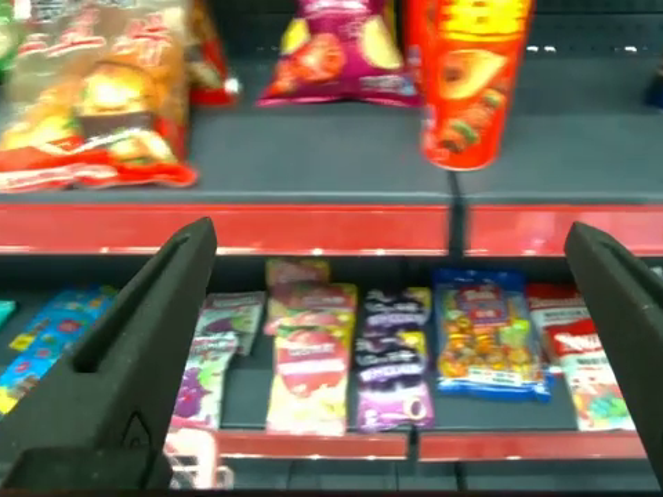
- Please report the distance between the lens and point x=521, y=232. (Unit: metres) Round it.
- 0.35 metres
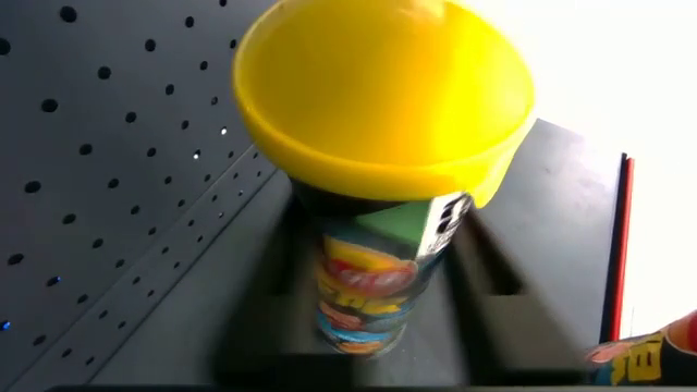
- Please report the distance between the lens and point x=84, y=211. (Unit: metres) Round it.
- 0.19 metres
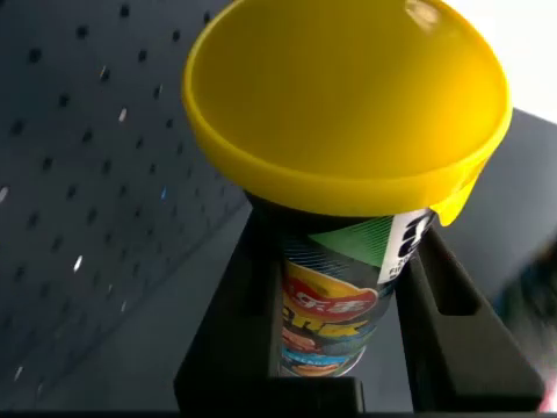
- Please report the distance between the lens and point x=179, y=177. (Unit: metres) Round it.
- 0.31 metres
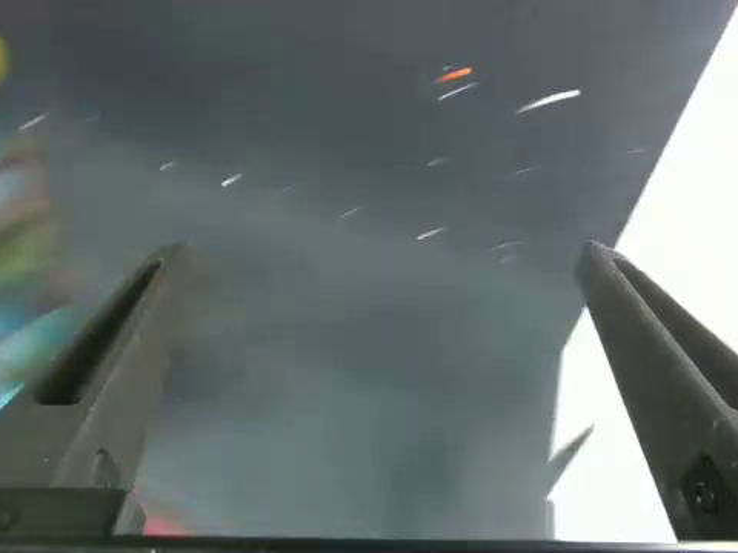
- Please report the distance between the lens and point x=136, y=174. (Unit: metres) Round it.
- 0.49 metres
